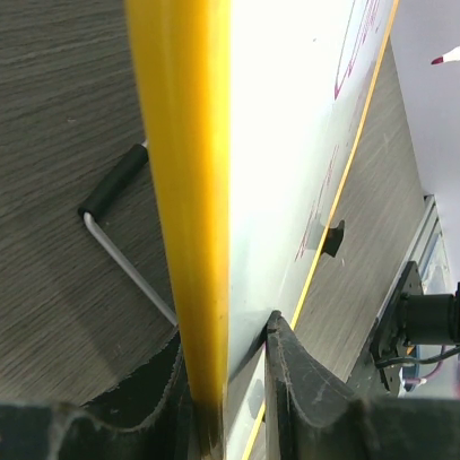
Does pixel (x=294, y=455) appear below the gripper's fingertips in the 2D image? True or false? true
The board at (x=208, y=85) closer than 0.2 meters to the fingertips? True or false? true
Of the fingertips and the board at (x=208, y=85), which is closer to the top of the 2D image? the board at (x=208, y=85)
